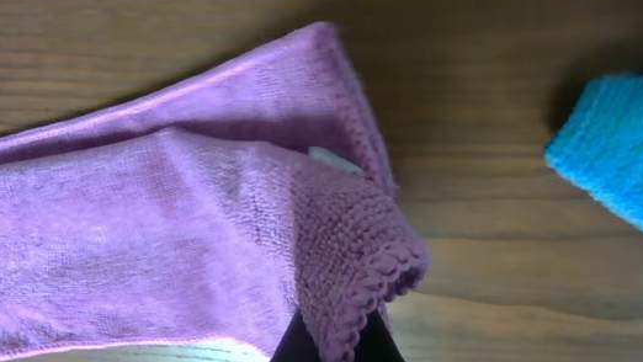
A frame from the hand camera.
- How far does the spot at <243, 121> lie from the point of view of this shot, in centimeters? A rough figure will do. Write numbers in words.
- Seventeen centimetres.
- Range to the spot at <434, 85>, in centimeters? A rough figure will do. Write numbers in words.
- Fifteen centimetres.
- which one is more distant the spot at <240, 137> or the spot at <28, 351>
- The spot at <28, 351>.
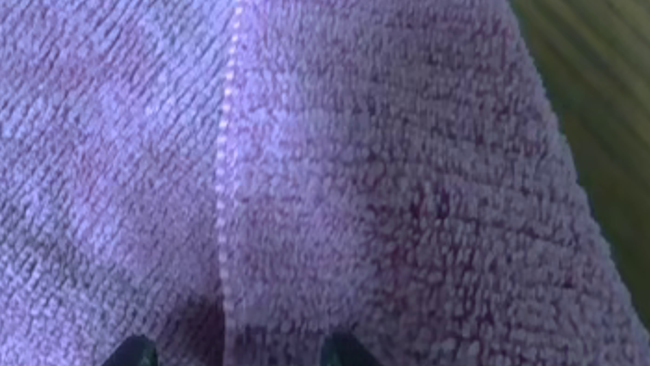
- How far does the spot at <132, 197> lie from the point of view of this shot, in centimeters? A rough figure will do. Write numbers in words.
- Ten centimetres.
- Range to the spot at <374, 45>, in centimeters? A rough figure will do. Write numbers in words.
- Eleven centimetres.
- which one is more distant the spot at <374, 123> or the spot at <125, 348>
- The spot at <374, 123>.
